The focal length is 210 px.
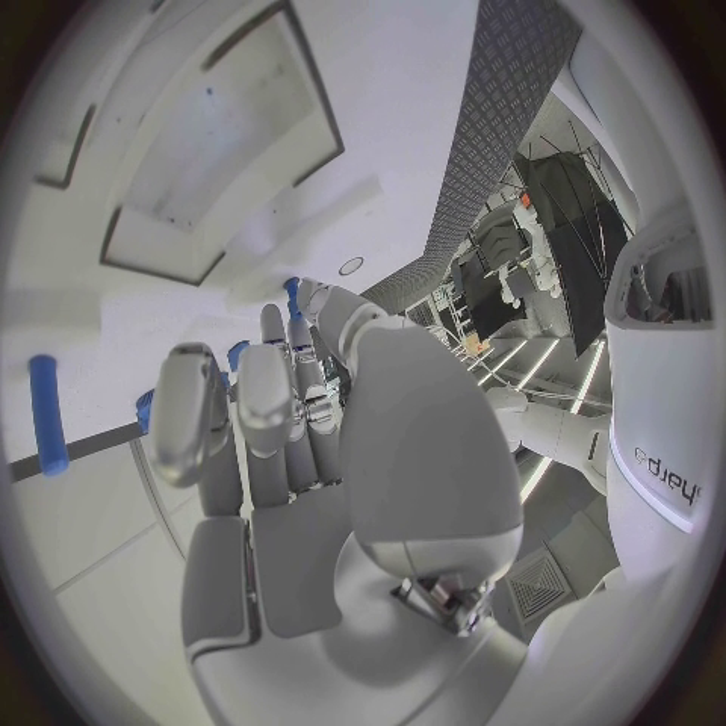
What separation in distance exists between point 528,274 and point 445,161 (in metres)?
2.620

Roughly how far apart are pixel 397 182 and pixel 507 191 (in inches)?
86.47

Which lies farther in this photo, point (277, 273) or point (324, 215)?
point (277, 273)

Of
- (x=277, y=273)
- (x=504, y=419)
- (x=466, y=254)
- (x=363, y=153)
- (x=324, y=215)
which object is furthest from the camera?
(x=466, y=254)

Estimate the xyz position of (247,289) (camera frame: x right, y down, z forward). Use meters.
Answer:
(-0.068, -0.036, 0.112)

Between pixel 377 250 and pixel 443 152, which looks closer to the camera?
pixel 443 152

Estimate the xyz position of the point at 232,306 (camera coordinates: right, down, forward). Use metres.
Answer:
(-0.083, -0.030, 0.118)

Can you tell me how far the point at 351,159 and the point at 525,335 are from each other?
4.051m

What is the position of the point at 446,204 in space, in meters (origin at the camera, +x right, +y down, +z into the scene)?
(0.079, -0.111, 0.149)

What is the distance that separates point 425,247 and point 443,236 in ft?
0.082

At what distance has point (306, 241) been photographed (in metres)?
0.103

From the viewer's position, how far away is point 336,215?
0.098 meters

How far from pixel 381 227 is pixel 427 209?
0.147ft

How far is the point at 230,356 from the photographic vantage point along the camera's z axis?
0.168 meters

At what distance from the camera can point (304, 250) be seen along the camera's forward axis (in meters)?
0.109

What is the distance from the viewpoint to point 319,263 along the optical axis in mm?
131

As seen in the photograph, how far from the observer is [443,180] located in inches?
4.60

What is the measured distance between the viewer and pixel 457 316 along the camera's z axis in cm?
304.3

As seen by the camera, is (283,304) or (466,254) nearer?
(283,304)

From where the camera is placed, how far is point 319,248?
0.381ft

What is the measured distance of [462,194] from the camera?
14.0cm

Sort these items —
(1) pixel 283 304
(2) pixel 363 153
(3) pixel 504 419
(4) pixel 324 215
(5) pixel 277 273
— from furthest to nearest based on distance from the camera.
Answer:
(3) pixel 504 419 > (1) pixel 283 304 > (5) pixel 277 273 > (4) pixel 324 215 > (2) pixel 363 153

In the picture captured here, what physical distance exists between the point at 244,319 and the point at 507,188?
7.257ft
